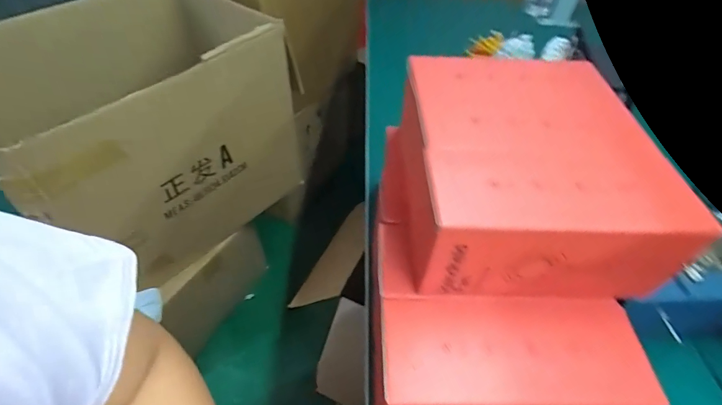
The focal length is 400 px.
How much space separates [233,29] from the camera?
2.920ft

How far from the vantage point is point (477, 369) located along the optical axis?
0.260 m

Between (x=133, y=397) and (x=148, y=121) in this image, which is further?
(x=148, y=121)

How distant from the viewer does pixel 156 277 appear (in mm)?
782

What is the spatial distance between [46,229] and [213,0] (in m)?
0.693

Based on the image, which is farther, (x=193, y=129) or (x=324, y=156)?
(x=324, y=156)

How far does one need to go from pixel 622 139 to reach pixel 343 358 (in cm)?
62.4

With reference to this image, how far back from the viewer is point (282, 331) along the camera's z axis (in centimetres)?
111.1

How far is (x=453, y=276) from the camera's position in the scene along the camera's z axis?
27.4cm

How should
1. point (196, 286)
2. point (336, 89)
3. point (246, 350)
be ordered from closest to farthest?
point (196, 286), point (246, 350), point (336, 89)

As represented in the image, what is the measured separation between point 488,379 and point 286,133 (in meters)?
0.691

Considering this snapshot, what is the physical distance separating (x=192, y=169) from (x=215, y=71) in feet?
0.609

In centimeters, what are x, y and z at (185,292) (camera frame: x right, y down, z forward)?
(-38.4, 19.7, 87.0)

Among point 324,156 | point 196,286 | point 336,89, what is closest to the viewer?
point 196,286

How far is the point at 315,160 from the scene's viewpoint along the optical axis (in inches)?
57.39

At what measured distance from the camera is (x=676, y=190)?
26.1 centimetres

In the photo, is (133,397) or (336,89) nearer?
(133,397)

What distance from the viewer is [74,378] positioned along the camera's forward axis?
7.95 inches

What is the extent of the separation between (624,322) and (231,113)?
0.660 meters

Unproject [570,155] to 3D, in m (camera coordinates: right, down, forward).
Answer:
(0.155, -0.035, 0.289)

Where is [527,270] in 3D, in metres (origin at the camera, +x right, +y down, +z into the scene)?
(0.115, 0.047, 0.270)

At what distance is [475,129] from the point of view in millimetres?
304

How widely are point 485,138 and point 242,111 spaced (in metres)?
0.552
